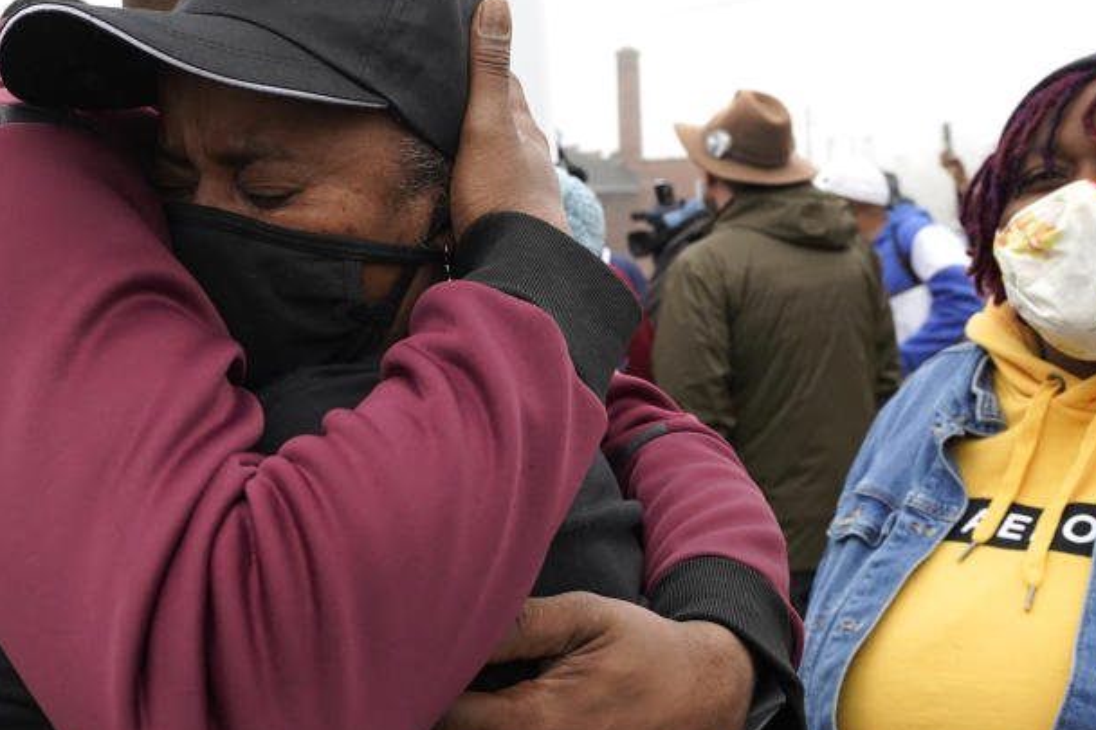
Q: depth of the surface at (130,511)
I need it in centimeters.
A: Its depth is about 135.4 cm.
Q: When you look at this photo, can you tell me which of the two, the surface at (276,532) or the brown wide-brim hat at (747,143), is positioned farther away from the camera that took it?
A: The brown wide-brim hat at (747,143) is more distant.
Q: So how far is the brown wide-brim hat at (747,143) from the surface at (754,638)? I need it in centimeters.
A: About 217.7 cm apart.
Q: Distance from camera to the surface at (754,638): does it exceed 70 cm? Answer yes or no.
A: yes
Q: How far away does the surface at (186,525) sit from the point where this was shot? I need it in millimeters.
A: 1357 mm or so.
